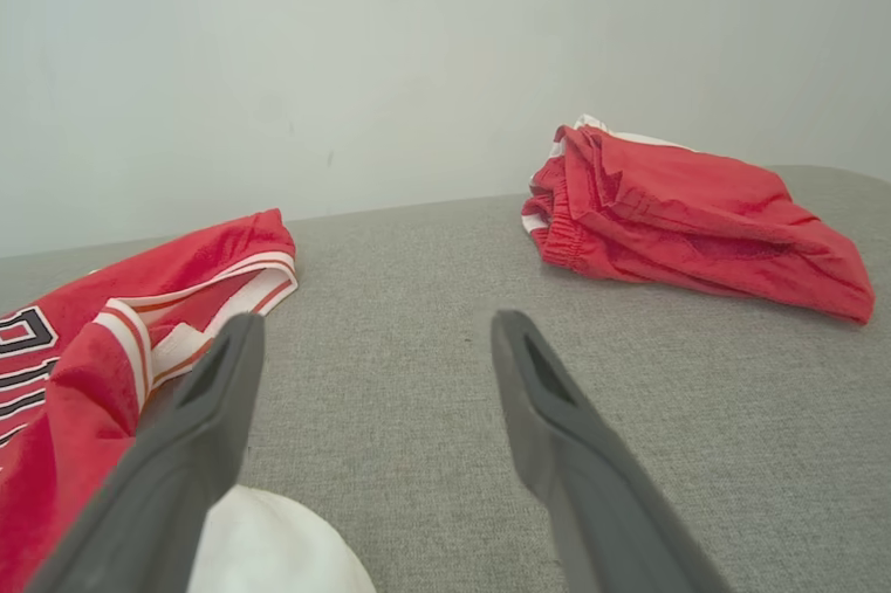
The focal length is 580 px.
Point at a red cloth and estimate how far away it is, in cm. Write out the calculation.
Pixel: (645, 208)
Opposite edges: (532, 182), (866, 275)
Size in the image = √((866 - 532)² + (275 - 182)²) = 347 px
Actual size ≈ 18.0 cm
Distance from the camera = focal length · actual size / size in the image = 580 · 18.0 / 347 = 30.1 cm
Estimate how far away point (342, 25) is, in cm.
53.4
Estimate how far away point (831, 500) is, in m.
0.190
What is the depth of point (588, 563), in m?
0.067
